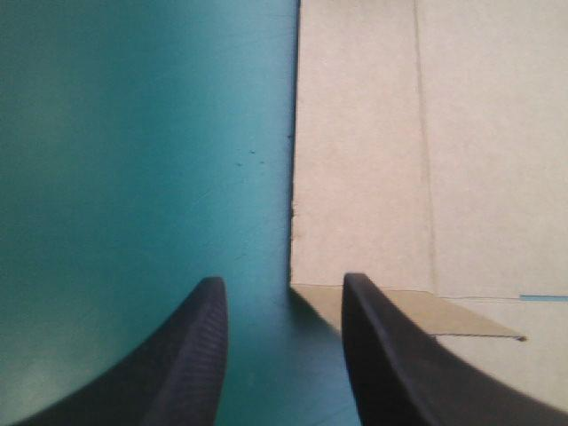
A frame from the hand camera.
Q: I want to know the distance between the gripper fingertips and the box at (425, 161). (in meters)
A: 0.222
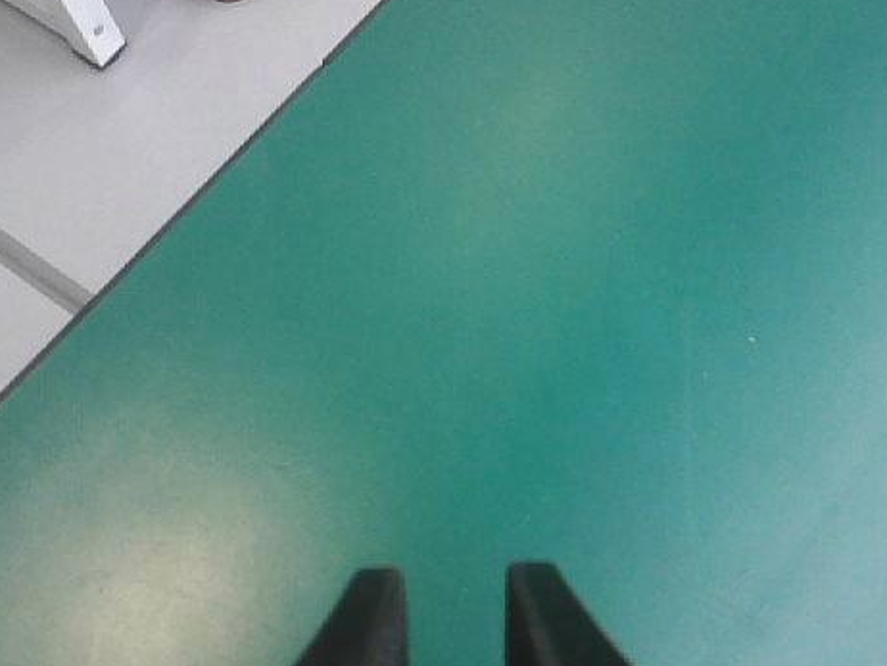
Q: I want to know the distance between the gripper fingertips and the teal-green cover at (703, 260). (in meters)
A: 0.171
